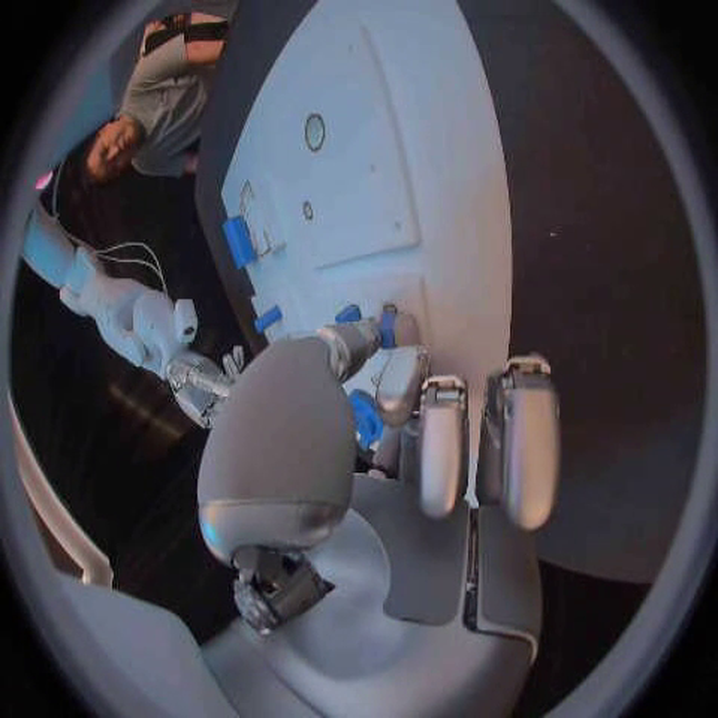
depth difference (the spot at pixel 310,204 farther than the spot at pixel 492,162) (cm): 7.5
distance the spot at pixel 214,193 to the spot at pixel 492,162 (cm): 43.9
nearest pick (the spot at pixel 467,362, the spot at pixel 214,193): spot at pixel 467,362
farthest of the spot at pixel 244,232 and the spot at pixel 474,404: spot at pixel 244,232
